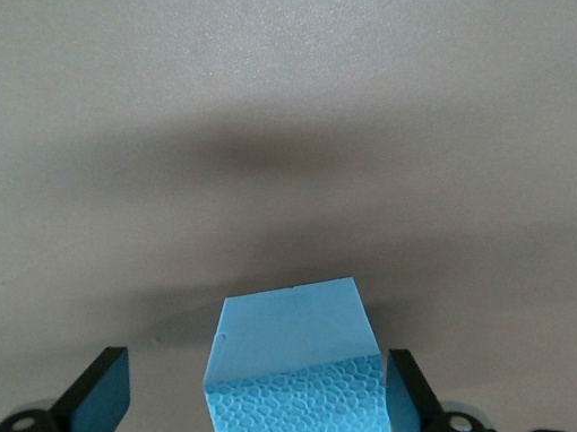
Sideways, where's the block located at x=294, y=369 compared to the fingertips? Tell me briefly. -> Close to 0.013 m to the right.
